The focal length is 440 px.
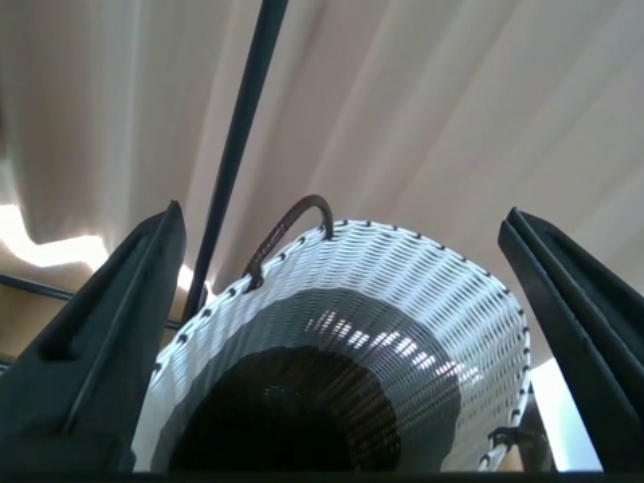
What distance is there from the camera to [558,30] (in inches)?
22.24

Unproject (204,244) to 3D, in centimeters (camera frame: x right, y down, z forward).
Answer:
(-16.3, 0.5, 60.2)

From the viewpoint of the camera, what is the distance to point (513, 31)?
56.7cm

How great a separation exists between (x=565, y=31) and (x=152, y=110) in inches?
23.16

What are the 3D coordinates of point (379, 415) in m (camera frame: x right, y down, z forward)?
(0.103, 0.314, 0.787)

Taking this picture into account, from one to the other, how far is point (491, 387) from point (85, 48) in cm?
73.0

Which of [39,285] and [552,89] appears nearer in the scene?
[552,89]

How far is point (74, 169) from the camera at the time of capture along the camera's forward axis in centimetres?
76.3

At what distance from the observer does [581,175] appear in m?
0.713

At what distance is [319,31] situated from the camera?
57.6cm

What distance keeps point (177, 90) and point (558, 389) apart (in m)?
0.983

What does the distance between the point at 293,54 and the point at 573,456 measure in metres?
0.927

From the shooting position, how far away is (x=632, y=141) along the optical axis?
2.209ft

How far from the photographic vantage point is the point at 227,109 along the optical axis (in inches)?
26.15

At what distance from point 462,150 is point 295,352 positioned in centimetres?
43.7

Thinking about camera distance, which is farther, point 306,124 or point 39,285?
point 39,285

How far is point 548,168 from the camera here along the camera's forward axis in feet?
2.316

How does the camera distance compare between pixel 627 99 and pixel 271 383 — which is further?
pixel 271 383

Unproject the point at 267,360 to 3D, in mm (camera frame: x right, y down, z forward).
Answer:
(-93, 202, 740)

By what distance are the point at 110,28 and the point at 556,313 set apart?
2.136ft

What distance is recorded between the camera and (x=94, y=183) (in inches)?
30.66
